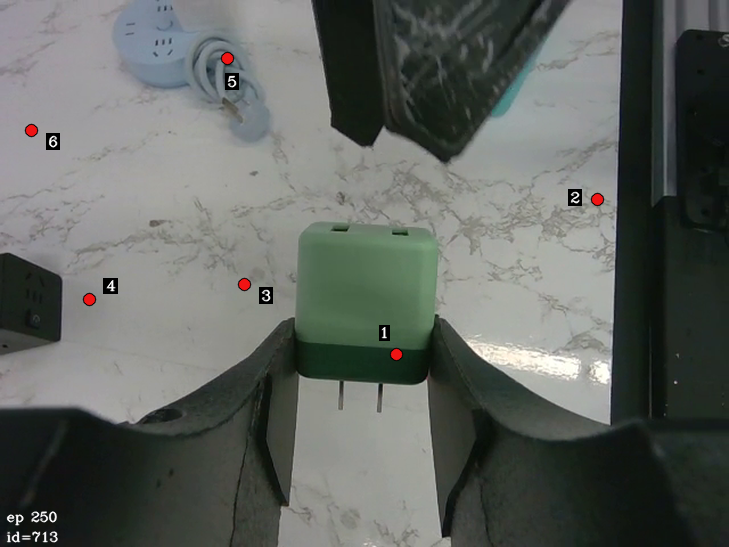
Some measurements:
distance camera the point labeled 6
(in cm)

42.9 cm

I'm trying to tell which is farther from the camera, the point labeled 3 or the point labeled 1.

the point labeled 3

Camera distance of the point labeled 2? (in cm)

36.9 cm

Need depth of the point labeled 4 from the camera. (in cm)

36.8 cm

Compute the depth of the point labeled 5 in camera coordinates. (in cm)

40.1 cm

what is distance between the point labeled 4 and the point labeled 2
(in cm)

43.1 cm

